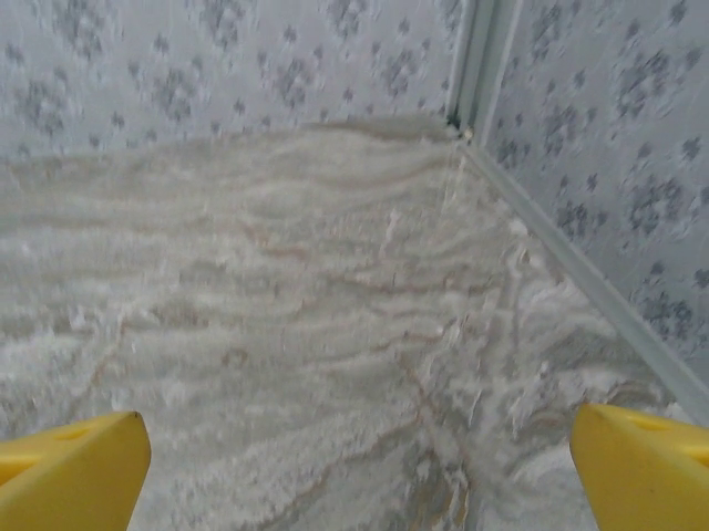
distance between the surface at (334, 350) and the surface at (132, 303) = 5 in
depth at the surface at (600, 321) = 11 in
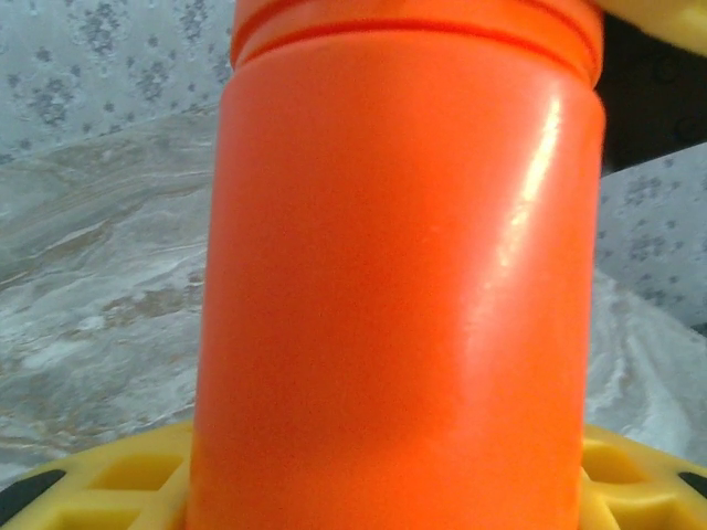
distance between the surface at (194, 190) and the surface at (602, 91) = 16 in
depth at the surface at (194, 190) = 18 in
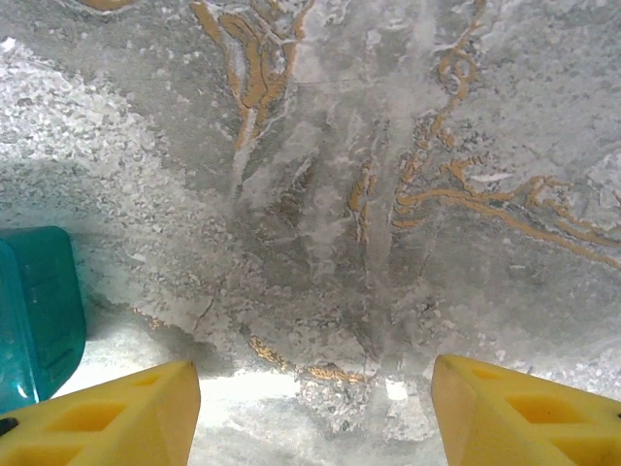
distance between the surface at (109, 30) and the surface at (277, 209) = 2 in
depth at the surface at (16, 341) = 3 in
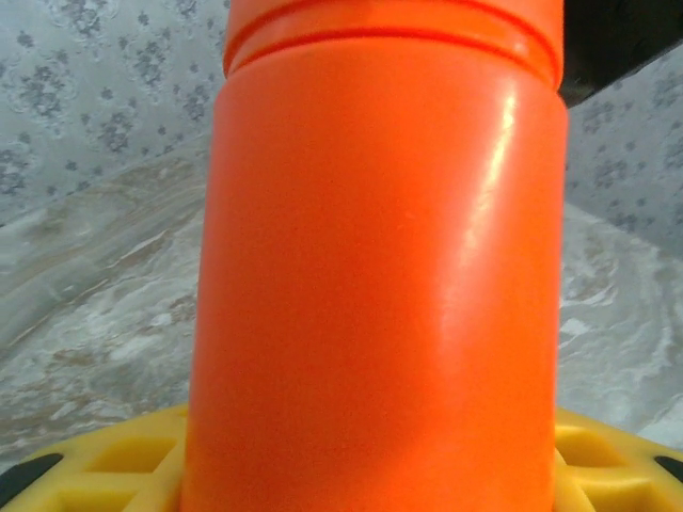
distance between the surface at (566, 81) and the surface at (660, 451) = 5 in
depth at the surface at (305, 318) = 2 in
